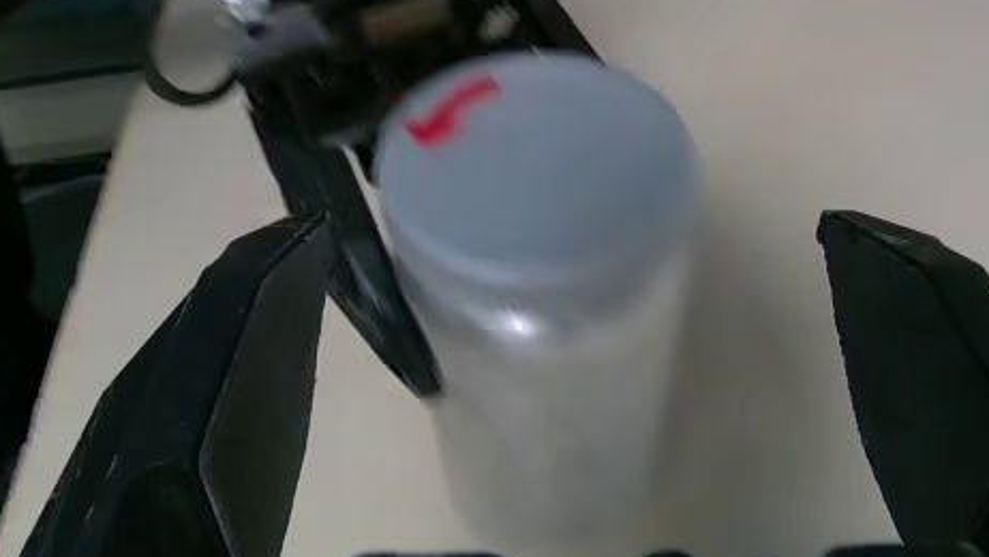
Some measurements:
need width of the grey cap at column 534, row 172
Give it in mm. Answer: around 49 mm
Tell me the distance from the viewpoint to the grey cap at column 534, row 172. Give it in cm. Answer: around 13 cm
